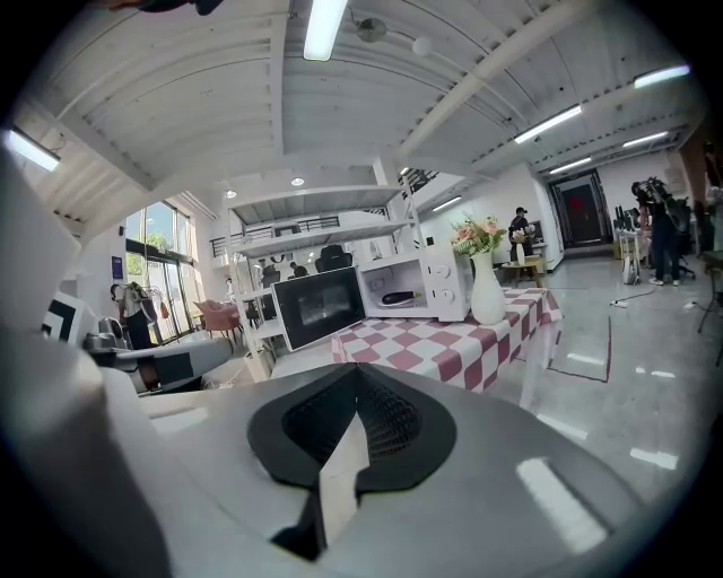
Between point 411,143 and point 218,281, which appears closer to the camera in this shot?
point 411,143

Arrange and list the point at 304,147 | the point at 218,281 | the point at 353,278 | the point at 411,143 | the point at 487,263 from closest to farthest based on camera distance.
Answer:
the point at 487,263
the point at 353,278
the point at 304,147
the point at 411,143
the point at 218,281

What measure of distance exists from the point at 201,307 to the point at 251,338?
88.23 inches

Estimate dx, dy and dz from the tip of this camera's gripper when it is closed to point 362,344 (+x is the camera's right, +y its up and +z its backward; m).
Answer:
(0.015, -0.145, -0.409)

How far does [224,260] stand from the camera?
5.255 metres

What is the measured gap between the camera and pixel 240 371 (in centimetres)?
177.2

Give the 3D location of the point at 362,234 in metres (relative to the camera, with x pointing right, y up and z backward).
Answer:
(0.030, 0.567, -2.005)

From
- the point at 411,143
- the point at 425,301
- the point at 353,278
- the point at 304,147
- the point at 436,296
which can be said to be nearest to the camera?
the point at 436,296

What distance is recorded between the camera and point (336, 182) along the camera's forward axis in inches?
179.96

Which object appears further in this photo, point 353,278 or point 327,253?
point 327,253

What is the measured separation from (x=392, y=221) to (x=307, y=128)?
1.652 metres

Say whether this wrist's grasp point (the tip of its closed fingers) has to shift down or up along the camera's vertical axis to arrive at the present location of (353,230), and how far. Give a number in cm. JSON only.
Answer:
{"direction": "up", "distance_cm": 57.8}

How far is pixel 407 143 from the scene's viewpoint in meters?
2.267

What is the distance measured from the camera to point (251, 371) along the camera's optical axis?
1.458 m

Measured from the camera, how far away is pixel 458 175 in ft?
10.182

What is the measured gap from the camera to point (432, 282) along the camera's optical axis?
1.738ft

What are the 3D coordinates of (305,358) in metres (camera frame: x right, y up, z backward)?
(-0.626, -0.893, -1.844)

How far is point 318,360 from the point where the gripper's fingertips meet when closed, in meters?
1.882

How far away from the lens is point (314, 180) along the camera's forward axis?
179.37 inches

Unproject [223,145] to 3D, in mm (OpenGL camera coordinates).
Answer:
(-1675, 1681, -1422)

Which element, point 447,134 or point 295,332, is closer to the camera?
point 295,332

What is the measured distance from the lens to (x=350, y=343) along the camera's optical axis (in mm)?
546

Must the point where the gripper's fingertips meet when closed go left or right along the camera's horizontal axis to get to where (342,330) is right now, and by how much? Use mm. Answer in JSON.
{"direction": "left", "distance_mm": 60}

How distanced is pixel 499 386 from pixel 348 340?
1.685ft

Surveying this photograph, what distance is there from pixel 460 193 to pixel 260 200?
206.21 inches

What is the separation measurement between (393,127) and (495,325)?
283.4 cm

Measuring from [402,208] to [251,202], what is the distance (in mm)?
1906
